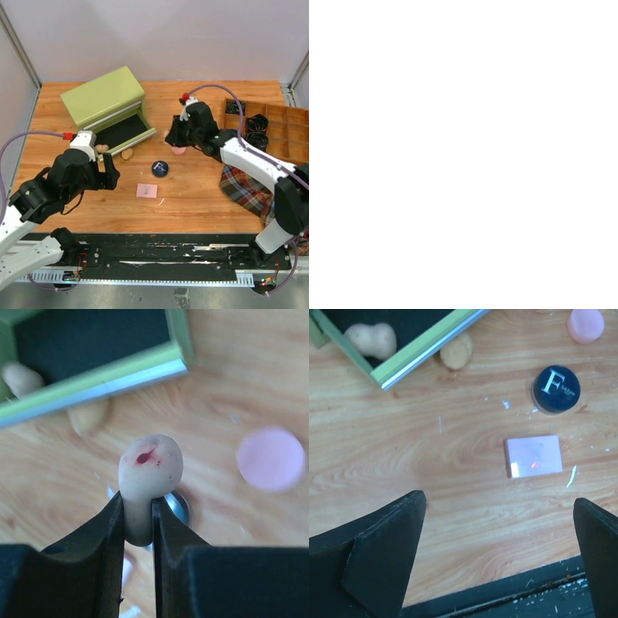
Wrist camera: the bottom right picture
The navy compact @ (555,389) is approximately 7 centimetres in width.
From the table @ (351,451) to the navy compact @ (555,389) it is 27 centimetres.
